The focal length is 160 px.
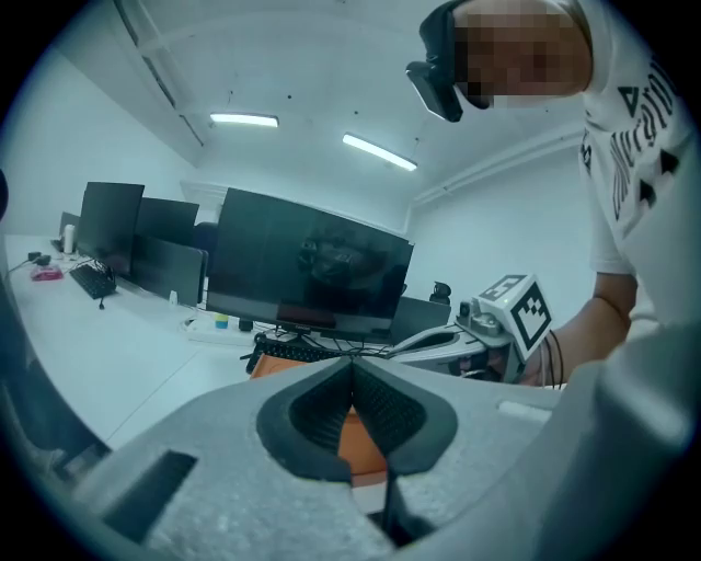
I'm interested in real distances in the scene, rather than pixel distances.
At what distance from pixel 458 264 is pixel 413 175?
212.3cm

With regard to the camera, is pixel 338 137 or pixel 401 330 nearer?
pixel 401 330

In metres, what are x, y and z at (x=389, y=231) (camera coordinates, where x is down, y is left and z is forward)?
(-1.001, -0.836, 3.498)

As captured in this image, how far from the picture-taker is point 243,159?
285.1 cm

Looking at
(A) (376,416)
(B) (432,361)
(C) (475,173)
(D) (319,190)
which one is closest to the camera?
(A) (376,416)

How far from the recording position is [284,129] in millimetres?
2419

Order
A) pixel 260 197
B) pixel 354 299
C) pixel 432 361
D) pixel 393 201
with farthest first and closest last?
pixel 393 201, pixel 354 299, pixel 260 197, pixel 432 361

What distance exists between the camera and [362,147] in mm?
2074

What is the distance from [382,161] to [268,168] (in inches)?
96.21

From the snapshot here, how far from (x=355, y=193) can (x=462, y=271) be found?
271.9 cm

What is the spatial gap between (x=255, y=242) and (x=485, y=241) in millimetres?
2853

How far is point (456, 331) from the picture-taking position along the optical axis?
176 mm

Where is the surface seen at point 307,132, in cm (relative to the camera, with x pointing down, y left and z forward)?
(-273.4, 82.3, 246.1)

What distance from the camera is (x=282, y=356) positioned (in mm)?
427

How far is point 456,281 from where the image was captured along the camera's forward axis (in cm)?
248.6

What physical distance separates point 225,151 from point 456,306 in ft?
18.715

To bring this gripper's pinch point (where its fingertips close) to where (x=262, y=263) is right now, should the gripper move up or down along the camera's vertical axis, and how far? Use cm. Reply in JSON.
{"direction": "up", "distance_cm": 9.3}

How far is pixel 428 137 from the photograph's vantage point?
81.58 inches

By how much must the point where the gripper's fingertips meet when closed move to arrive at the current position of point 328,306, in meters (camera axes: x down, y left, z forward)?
(0.038, 0.081, 0.402)

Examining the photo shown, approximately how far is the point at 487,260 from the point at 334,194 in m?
3.161

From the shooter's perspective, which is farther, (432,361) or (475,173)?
(475,173)

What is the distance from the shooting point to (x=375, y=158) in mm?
2900

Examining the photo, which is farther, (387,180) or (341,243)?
(387,180)

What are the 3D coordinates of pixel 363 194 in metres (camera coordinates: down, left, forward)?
(-1.894, -0.273, 3.536)

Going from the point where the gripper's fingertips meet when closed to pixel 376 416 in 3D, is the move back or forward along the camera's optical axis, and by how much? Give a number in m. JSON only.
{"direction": "back", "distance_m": 0.041}

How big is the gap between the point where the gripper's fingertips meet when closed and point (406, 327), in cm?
71.8

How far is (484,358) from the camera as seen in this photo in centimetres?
12.9
